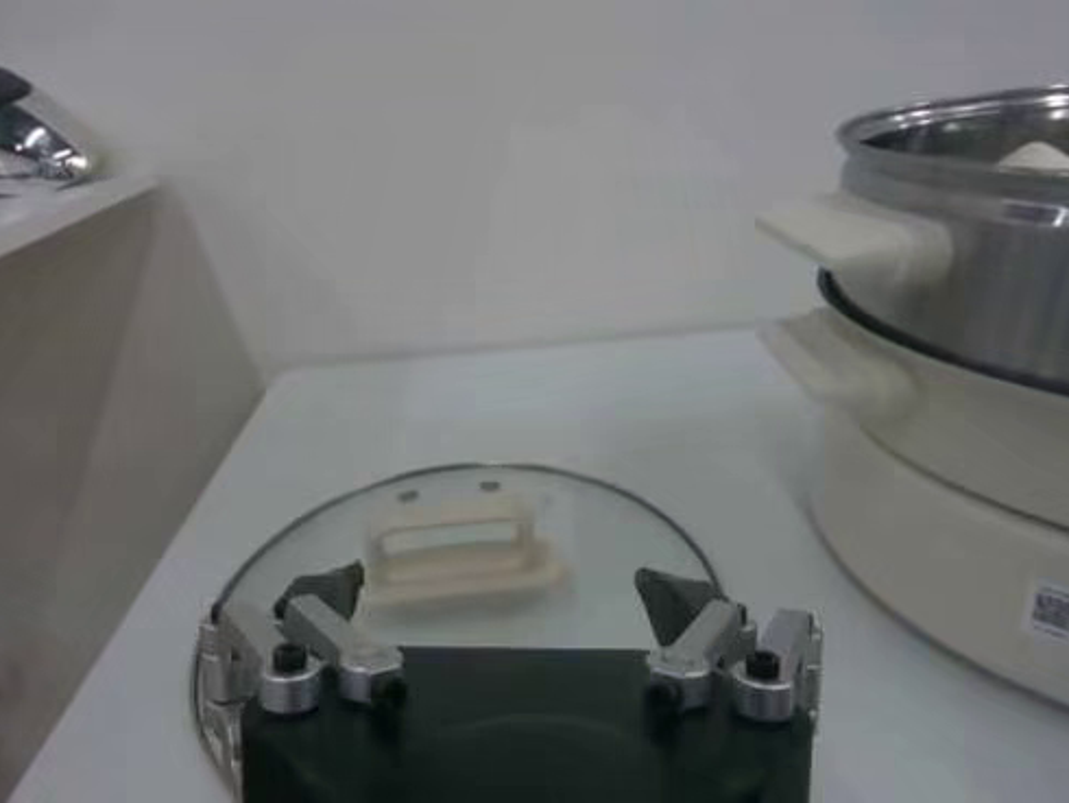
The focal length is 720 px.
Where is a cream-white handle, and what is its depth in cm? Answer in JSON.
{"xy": [860, 238], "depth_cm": 27.7}
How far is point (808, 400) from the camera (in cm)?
55.1
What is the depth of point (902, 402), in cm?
30.4
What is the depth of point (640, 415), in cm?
55.9
